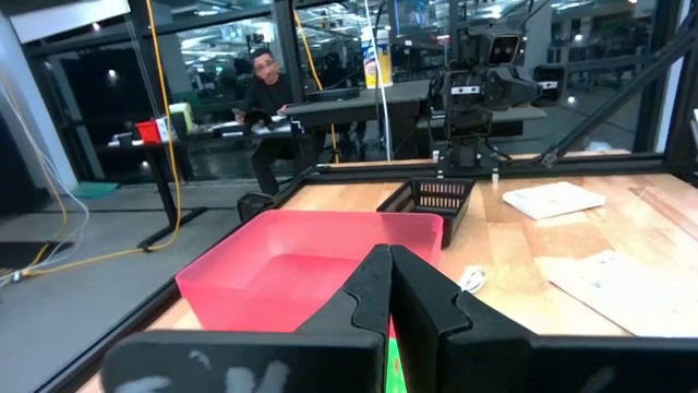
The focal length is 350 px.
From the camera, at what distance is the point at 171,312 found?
0.413 meters

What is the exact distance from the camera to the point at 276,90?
2239 millimetres

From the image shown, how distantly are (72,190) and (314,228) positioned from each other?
15.472 ft

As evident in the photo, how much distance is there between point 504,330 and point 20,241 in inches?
173.07

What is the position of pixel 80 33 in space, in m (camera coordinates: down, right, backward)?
(-1.641, -2.671, -3.431)

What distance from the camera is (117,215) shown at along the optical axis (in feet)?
11.670

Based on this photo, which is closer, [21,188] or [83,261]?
[83,261]

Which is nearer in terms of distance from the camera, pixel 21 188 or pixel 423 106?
pixel 423 106

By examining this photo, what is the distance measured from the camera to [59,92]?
375.4 cm

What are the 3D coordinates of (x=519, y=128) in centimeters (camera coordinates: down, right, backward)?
(-20.6, 47.7, -100.2)

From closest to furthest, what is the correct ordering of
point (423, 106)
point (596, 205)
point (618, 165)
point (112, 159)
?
point (596, 205)
point (618, 165)
point (423, 106)
point (112, 159)

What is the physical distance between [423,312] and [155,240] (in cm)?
320.8

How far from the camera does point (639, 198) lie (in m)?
0.553

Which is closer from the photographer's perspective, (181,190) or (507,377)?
(507,377)

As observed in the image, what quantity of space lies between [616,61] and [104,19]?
447.9 centimetres

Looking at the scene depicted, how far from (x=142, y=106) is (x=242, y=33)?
1382mm

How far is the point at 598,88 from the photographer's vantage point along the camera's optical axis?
2894mm

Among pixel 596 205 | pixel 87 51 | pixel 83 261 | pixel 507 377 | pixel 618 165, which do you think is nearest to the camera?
pixel 507 377

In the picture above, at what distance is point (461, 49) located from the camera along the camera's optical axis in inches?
22.62

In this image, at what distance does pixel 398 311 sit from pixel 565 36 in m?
3.536

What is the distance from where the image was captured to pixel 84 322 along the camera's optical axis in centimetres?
191.7

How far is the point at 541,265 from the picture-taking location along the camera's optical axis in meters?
0.416

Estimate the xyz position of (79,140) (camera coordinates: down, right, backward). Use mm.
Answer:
(-675, -3063, -3919)
